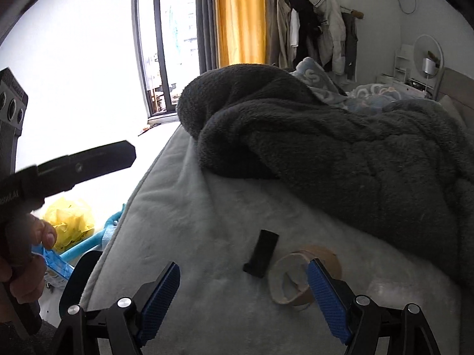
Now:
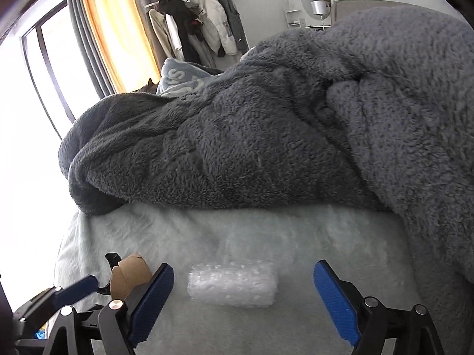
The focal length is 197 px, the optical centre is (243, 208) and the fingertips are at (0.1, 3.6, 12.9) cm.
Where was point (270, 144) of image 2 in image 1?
[429, 207]
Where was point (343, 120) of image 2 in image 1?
[463, 211]
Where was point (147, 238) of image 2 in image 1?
[297, 229]
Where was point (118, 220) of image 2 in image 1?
[250, 193]
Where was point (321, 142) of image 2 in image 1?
[452, 221]
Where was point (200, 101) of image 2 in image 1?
[373, 131]
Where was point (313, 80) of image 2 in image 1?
[451, 167]
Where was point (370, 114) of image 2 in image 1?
out of view
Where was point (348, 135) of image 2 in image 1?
[464, 223]
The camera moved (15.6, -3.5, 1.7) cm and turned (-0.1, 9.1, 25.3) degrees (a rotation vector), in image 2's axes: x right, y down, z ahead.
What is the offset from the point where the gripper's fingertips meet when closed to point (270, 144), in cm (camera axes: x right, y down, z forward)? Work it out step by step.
In image 1: (429, 207)
Lens distortion: too large to triangulate
Depth ≈ 17.7 cm
Right of the camera ≈ 2.6 cm
Down from the camera ≈ -6.0 cm
Offset = (right, down, depth) - fingertips = (2.6, -6.0, 17.7) - (0.1, 3.6, 12.9) = (2.5, -9.6, 4.8) cm
Is that point where the fingertips would close? no
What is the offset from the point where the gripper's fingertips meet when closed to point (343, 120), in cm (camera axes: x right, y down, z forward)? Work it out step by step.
In image 1: (463, 211)
Lens distortion: too large to triangulate
Depth ≈ 16.1 cm
Right of the camera ≈ 9.9 cm
Down from the camera ≈ -8.8 cm
Offset = (right, down, depth) - fingertips = (9.9, -8.8, 16.1) - (0.1, 3.6, 12.9) = (9.8, -12.4, 3.2) cm
Is that point where the fingertips would close? no
